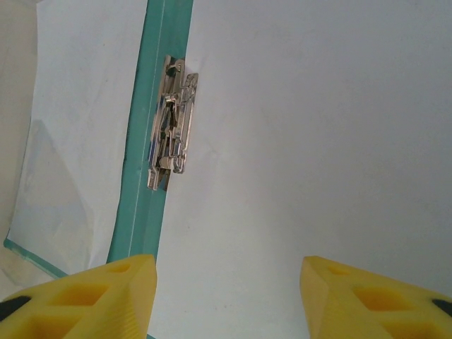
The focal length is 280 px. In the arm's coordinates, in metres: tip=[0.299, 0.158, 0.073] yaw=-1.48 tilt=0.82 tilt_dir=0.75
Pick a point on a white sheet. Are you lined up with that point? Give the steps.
White sheet: at (320, 155)
Where the gripper would land if lowered vertically: (292, 249)
Gap right in the image ≈ 0.017 m
Gap up in the image ≈ 0.048 m
Image right, in the arm's axes = (cos(yaw), sin(yaw)) = (cos(-1.48), sin(-1.48)) = (0.091, -0.996)
Image up, in the arm's axes = (-sin(yaw), cos(yaw)) = (0.996, 0.091)
Move = gap right × image right + gap up × image up = 0.017 × (0.091, -0.996) + 0.048 × (0.996, 0.091) = (0.049, -0.013) m
Target = tip + move = (0.299, 0.158) + (0.049, -0.013) = (0.348, 0.145) m
Distance to move = √(0.049² + (-0.013)²) = 0.051 m
Lined up (within 0.02 m)? 0.051 ≥ 0.02, so no
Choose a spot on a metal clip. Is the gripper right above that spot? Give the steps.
Metal clip: at (171, 125)
Where the gripper would land if lowered vertically: (292, 249)
Gap right in the image ≈ -0.085 m
Gap up in the image ≈ 0.081 m
Image right, in the arm's axes = (cos(yaw), sin(yaw)) = (cos(-1.48), sin(-1.48)) = (0.091, -0.996)
Image up, in the arm's axes = (-sin(yaw), cos(yaw)) = (0.996, 0.091)
Move = gap right × image right + gap up × image up = -0.085 × (0.091, -0.996) + 0.081 × (0.996, 0.091) = (0.073, 0.092) m
Target = tip + move = (0.299, 0.158) + (0.073, 0.092) = (0.372, 0.250) m
Distance to move = √(0.073² + 0.092²) = 0.117 m
Lined up (within 0.02 m)? 0.117 ≥ 0.02, so no
